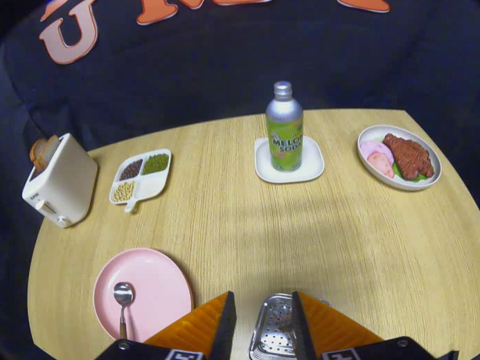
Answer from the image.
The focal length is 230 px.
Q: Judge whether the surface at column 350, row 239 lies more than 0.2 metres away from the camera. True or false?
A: True
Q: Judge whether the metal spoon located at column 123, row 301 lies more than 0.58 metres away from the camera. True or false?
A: False
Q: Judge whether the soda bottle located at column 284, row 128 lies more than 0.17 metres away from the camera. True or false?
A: True
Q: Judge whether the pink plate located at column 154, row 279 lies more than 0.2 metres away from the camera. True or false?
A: True
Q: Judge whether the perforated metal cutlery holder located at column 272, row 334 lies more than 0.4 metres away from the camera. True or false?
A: False
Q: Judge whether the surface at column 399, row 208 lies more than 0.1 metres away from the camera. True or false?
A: True
